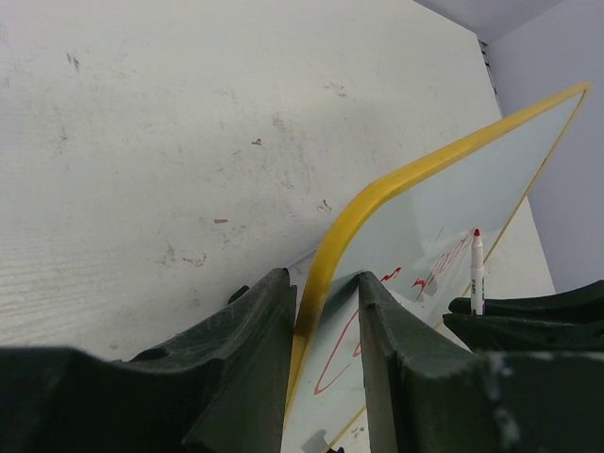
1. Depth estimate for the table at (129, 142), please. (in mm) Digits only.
319
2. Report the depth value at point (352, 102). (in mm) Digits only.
510
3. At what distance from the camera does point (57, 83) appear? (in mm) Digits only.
297
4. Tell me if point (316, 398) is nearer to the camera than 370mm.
Yep.
